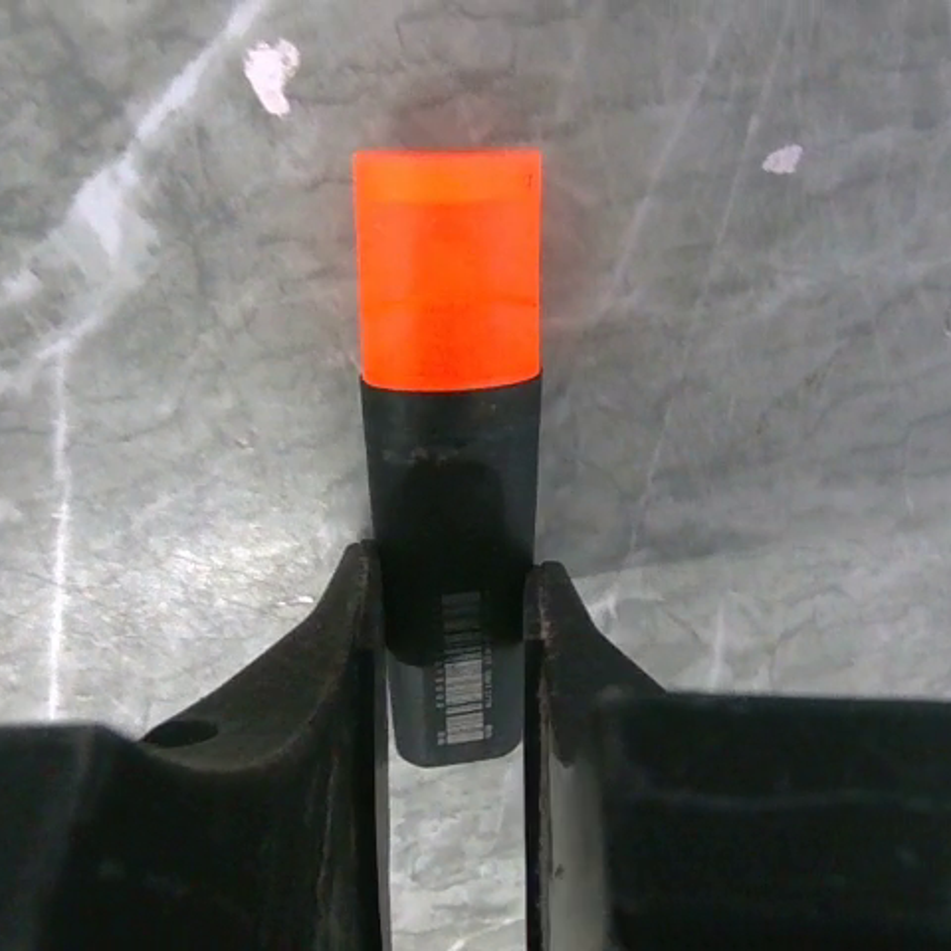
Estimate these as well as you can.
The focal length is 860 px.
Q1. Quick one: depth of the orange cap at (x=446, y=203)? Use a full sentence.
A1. The orange cap at (x=446, y=203) sits 0.112 m from the camera.

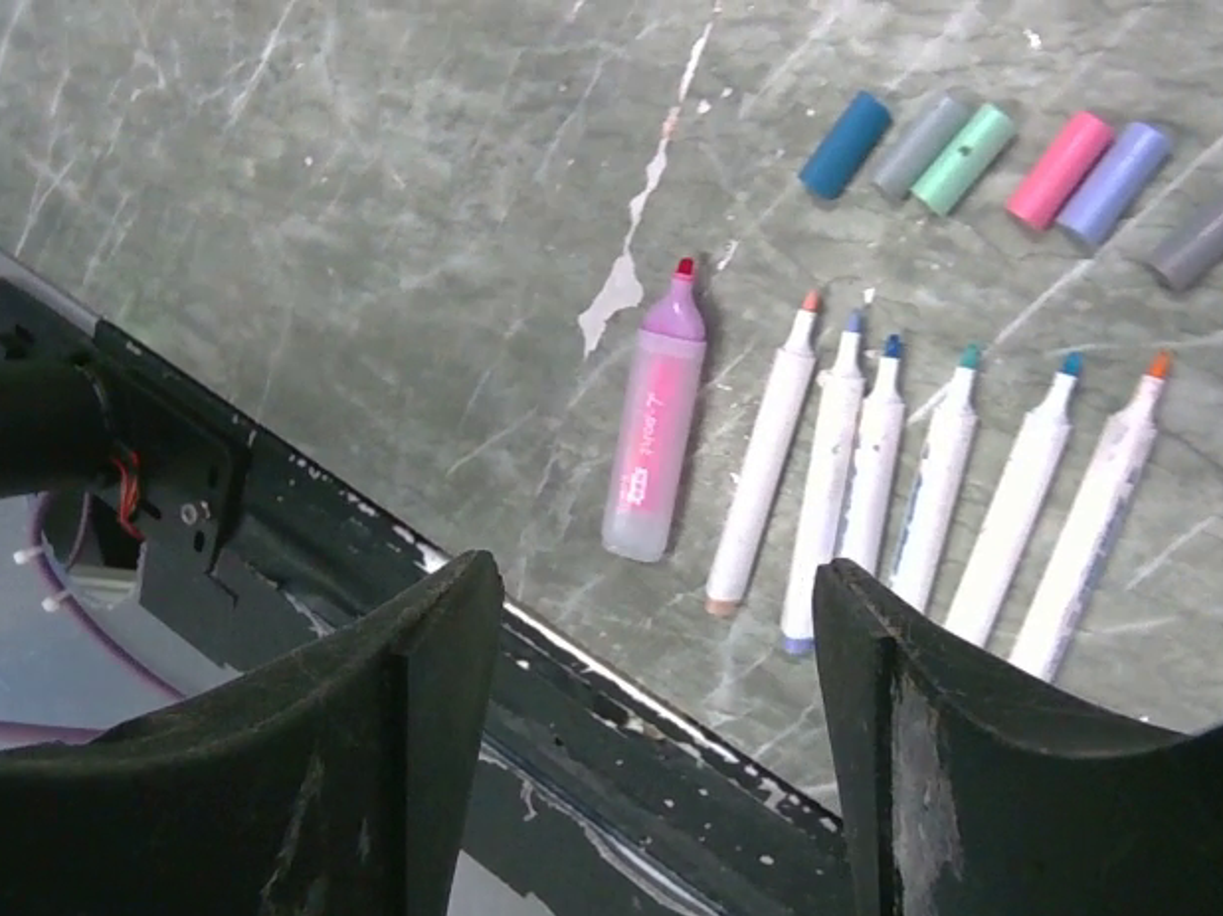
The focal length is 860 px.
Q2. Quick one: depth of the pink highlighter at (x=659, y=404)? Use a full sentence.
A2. The pink highlighter at (x=659, y=404) sits 0.279 m from the camera.

